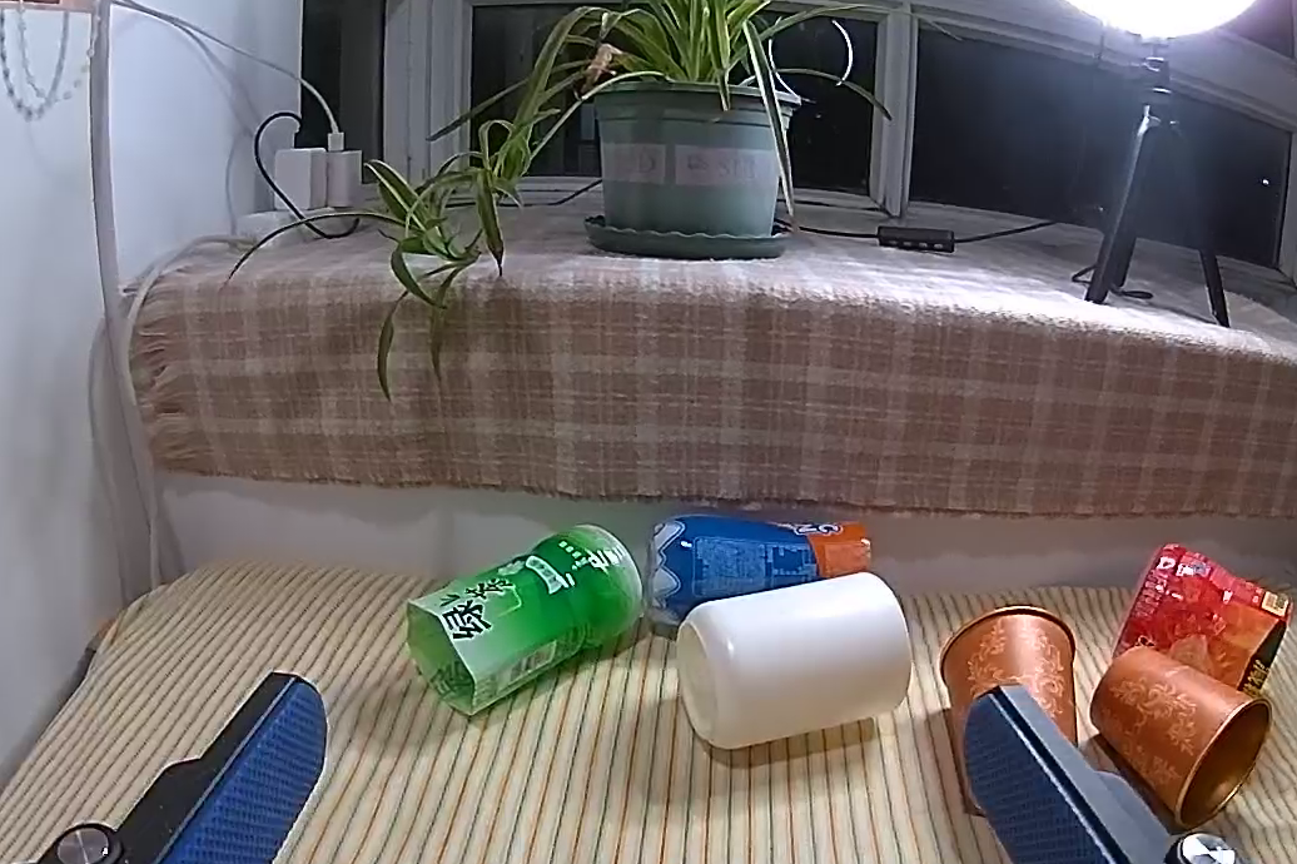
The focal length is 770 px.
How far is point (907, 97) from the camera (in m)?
1.040
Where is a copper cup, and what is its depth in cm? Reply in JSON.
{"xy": [1181, 729], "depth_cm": 27.8}
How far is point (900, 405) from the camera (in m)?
0.436
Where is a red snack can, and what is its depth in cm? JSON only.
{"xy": [1214, 622], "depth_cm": 32.9}
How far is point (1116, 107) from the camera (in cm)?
103.2
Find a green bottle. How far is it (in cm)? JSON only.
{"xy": [498, 627], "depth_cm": 36.2}
